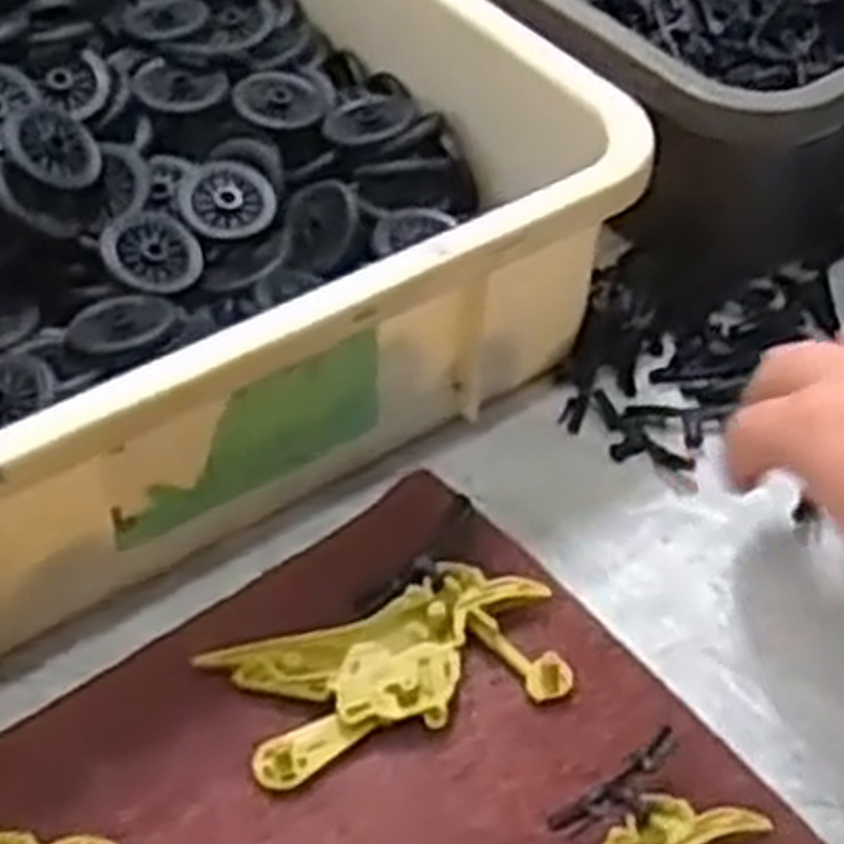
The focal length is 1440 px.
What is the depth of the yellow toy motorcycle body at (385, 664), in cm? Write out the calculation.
Edges: (241, 690), (550, 587)
Actual span ≈ 9.9 cm
Apparent span = √((550 - 241)² + (690 - 587)²) = 326 px
Distance from the camera = focal length · actual span / apparent span = 1440 · 9.9 / 326 = 43.7 cm
